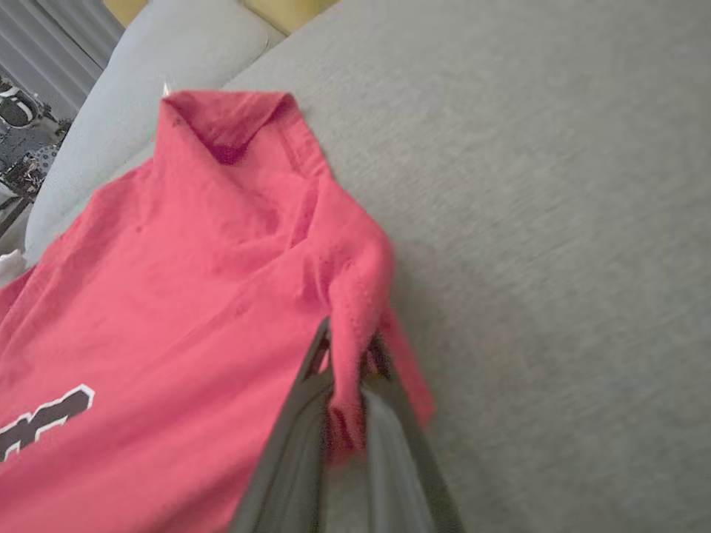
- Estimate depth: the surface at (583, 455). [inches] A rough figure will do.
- around 4 in
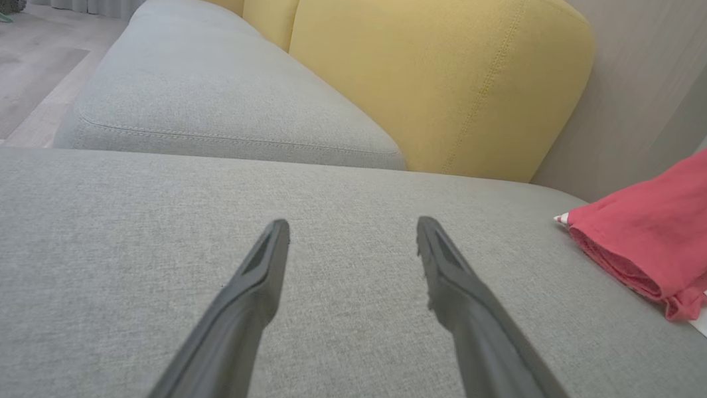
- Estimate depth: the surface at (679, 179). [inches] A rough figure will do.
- around 13 in
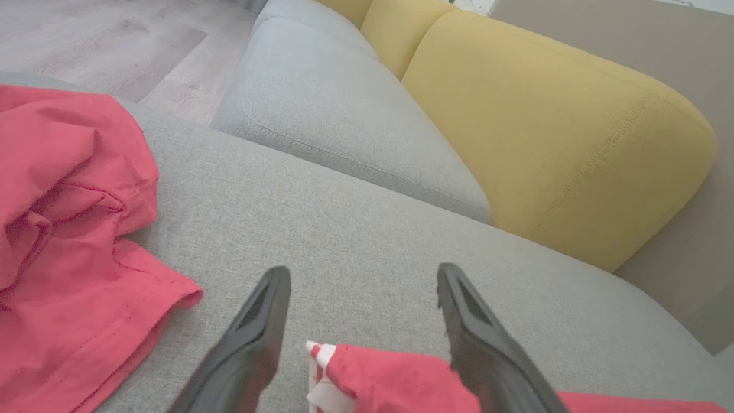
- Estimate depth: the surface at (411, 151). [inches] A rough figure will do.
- around 30 in
